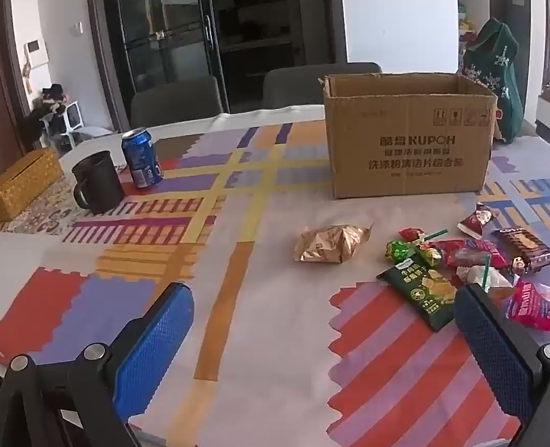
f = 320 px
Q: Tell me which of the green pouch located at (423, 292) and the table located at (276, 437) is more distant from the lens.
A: the green pouch
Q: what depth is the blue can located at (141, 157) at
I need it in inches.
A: approximately 21.6 in
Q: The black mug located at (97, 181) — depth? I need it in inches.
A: approximately 20.4 in
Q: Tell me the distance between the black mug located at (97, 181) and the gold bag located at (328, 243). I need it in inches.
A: approximately 17.3 in
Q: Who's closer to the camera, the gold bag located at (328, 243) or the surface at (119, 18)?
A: the gold bag located at (328, 243)
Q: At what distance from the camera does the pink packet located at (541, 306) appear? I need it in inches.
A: approximately 7.9 in
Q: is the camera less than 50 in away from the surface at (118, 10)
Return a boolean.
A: false
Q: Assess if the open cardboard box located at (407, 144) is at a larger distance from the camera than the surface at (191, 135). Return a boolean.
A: false
